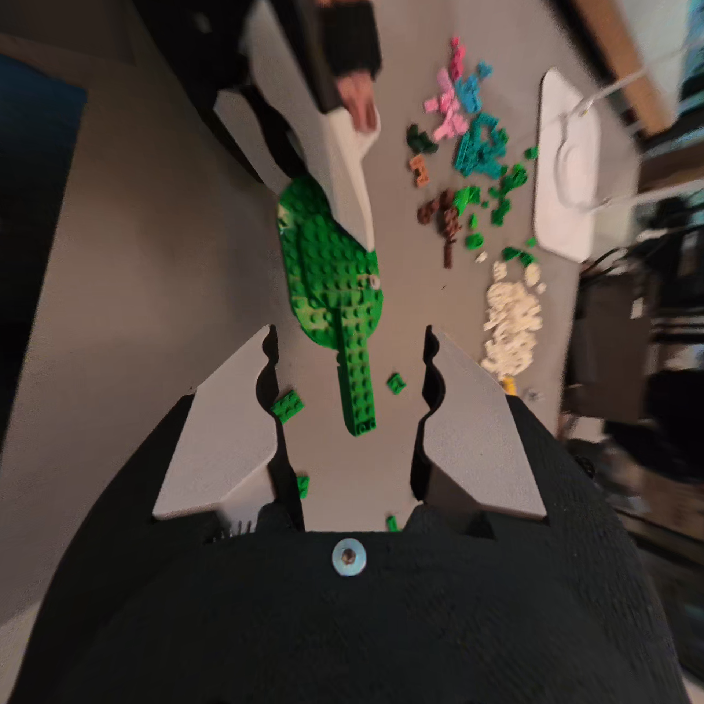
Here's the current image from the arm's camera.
Pixel x=307, y=498 is at a depth of 24 centimeters.
Between pixel x=165, y=185 and pixel x=395, y=79, the lens is nearest to pixel x=165, y=185.
The actual distance between pixel x=338, y=326 and pixel x=395, y=79 is close to 25 centimeters.
Relative to the camera, pixel x=181, y=385 is deeper than pixel x=338, y=326 by 3 centimeters.
The camera sees pixel x=376, y=382 at a depth of 27 centimeters.
Measured from the camera, pixel x=481, y=505 is 6 centimeters away.
